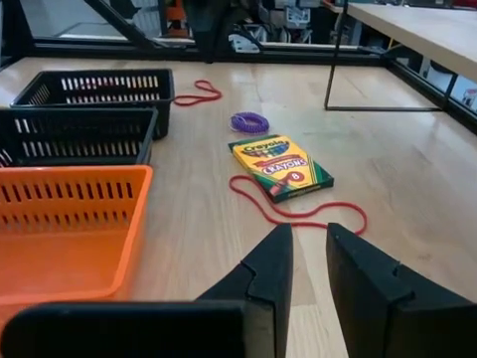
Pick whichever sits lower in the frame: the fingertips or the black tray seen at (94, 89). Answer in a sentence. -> The fingertips are lower in the frame.
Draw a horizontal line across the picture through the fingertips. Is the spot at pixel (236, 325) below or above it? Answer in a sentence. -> In the picture, the spot at pixel (236, 325) is below the fingertips.
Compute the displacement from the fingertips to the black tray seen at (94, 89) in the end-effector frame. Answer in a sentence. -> Move the gripper 9.8 in left, 0.8 in up and 13.2 in forward.
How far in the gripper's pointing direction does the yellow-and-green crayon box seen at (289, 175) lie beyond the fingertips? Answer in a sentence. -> It's 8.3 in.
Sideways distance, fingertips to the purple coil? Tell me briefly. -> Something like 1.9 in left.
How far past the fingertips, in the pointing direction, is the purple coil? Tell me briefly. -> 13.2 in in the pointing direction.
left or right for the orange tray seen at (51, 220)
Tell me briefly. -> Going by the photo, left.
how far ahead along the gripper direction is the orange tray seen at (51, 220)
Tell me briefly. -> Around 4.9 in to go.
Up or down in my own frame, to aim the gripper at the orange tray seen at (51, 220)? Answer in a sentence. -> In gripper coordinates, the vertical direction toward the orange tray seen at (51, 220) is down.
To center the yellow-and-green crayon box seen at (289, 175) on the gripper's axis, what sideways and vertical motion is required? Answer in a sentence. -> The alignment correction needed for the yellow-and-green crayon box seen at (289, 175) in the end effector's frame is 0.1 in right and 2.1 in down.
